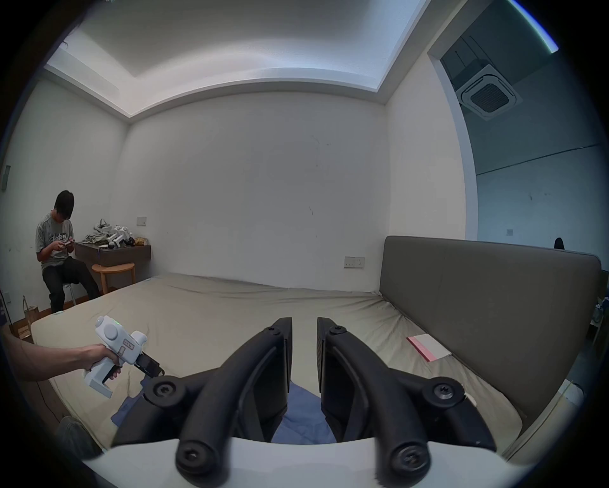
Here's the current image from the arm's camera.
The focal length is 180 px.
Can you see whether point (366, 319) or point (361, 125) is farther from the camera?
It's point (361, 125).

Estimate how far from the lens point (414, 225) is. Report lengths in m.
1.07 metres, roughly.

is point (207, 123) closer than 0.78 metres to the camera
No

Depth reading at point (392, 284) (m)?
About 1.22 metres from the camera.

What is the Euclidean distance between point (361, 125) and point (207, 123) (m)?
Approximately 1.51 metres.

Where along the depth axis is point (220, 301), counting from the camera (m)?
I'd estimate 1.03 metres.

